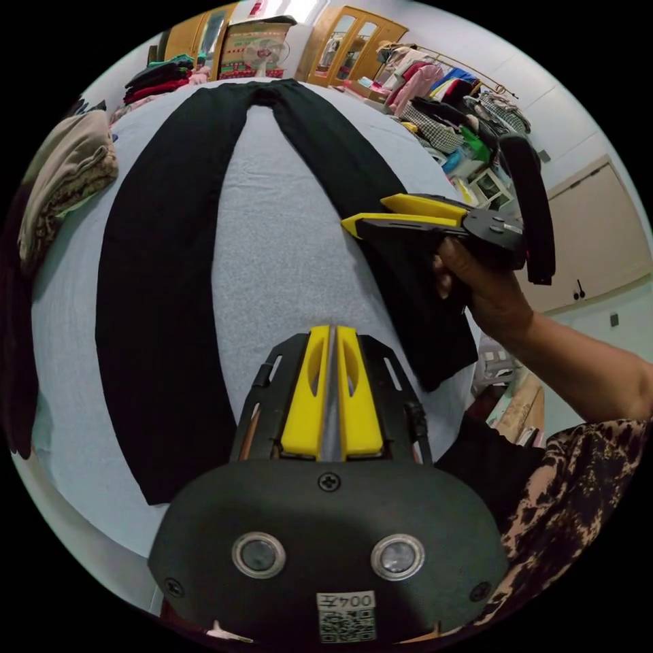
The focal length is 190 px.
how far away is point 180,241 from the camera in this shot
0.150m from the camera.
For point 177,310 and point 424,314, whose distance to the camera is larger?
Point 424,314 lies farther out.
How far does point 347,195 lie from the point of view of this shot?
It's roughly 0.225m from the lens.
